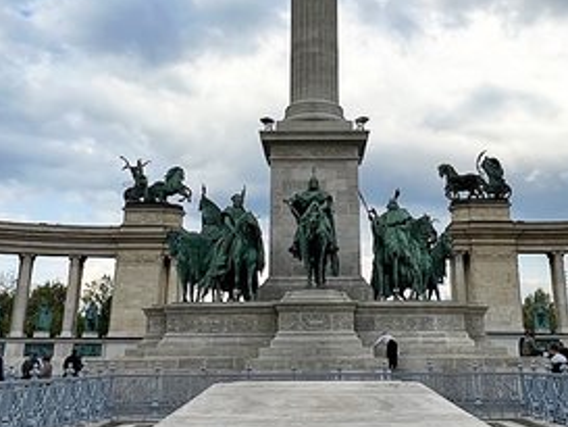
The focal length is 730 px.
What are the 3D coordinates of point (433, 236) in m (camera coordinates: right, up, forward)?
(6.60, -0.94, 31.97)

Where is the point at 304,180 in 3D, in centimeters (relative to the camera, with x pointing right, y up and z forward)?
(90, 140, 2963)

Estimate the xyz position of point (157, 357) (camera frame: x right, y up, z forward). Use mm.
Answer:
(-4358, -4909, 26522)

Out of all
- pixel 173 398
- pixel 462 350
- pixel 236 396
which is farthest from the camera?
pixel 462 350

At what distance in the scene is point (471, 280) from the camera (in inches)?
2265

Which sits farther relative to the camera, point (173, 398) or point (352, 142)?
point (352, 142)

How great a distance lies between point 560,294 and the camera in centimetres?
5664

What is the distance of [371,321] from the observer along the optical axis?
2764 cm

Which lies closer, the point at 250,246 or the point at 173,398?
the point at 173,398

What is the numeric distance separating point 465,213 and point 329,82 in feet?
99.5

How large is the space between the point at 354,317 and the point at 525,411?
747cm

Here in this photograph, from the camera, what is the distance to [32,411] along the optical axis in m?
16.3

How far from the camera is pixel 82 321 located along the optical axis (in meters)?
64.2

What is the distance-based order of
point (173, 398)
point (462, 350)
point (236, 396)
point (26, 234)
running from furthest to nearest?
point (26, 234) → point (462, 350) → point (173, 398) → point (236, 396)

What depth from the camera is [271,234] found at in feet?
97.1

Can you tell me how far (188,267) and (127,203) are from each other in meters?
29.6

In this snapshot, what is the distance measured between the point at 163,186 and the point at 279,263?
3082cm

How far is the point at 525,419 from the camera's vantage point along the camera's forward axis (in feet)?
67.6

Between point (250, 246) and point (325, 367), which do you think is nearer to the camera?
point (325, 367)

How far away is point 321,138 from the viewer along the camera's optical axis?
29551 millimetres

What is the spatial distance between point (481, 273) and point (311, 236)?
113 feet

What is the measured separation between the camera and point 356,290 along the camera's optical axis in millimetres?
28734

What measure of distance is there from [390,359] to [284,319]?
421 centimetres
